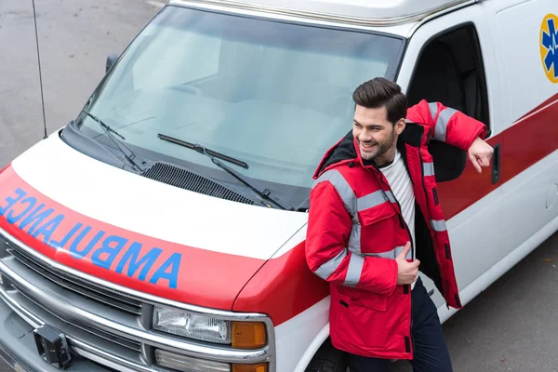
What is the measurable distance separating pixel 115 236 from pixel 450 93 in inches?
79.5

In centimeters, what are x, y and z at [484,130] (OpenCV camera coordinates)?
(108, -29, 384)

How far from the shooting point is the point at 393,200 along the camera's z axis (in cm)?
304

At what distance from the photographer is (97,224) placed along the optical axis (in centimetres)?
325

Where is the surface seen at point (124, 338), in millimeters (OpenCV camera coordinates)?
(-668, 660, 3172)

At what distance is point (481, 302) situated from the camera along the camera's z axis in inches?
203

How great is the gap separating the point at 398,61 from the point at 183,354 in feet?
5.60

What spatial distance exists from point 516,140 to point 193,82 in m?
1.90

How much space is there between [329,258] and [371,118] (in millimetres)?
577

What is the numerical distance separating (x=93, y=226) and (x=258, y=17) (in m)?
1.48

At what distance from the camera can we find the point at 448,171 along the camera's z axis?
3.69m

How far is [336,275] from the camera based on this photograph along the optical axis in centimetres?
290

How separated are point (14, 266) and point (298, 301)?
4.91ft

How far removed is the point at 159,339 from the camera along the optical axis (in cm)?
297

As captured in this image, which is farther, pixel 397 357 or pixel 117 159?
pixel 117 159

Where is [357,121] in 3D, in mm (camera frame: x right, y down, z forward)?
(315, -259, 2949)

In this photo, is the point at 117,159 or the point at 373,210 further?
the point at 117,159

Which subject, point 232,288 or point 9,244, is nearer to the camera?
point 232,288

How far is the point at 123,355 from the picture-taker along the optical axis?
3.19 meters

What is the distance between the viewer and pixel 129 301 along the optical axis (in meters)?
3.07

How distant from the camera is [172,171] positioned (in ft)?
11.5
